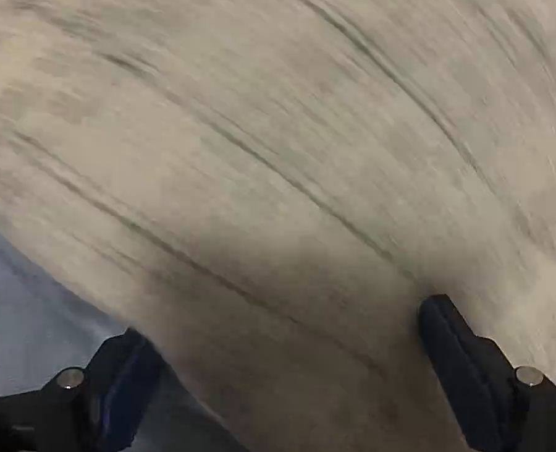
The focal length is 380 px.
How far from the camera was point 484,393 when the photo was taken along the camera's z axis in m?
0.07

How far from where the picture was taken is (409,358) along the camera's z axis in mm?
114

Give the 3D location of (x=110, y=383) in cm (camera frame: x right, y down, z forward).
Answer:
(-3.8, 3.6, 7.4)

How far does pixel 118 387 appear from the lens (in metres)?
0.07

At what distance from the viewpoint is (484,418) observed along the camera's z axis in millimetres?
68

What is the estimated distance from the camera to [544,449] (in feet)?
0.16

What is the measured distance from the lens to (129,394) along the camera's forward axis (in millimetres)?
80

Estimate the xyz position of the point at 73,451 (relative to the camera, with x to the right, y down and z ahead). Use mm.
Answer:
(-37, 41, 52)

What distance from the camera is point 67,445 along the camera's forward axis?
0.05 metres

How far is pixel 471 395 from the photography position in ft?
0.26

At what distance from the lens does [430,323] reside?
0.11 metres
